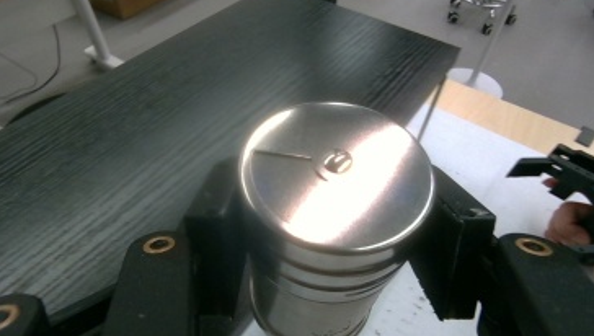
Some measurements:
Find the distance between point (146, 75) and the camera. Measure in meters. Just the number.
0.253
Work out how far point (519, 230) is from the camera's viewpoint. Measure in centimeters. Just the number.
43.5
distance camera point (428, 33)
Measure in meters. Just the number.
2.009
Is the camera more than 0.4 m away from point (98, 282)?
no
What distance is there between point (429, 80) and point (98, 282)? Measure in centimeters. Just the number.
24.5
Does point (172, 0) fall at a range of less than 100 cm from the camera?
no
